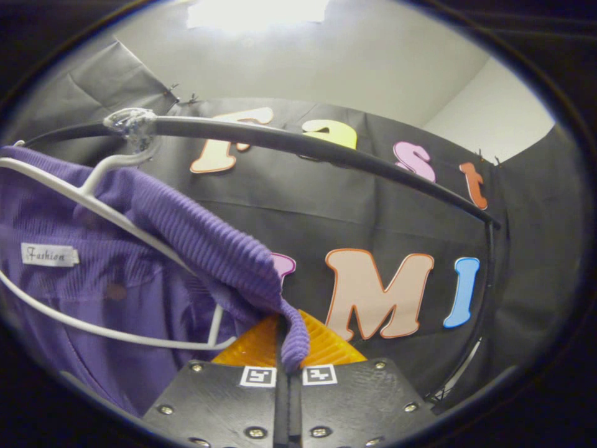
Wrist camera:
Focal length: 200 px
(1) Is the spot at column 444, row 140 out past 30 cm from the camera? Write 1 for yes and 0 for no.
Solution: 1
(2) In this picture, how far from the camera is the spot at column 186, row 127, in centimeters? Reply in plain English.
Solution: The spot at column 186, row 127 sits 10.7 cm from the camera.
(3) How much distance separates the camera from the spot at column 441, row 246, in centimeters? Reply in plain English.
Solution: The z-distance from the camera to the spot at column 441, row 246 is 50.9 cm.
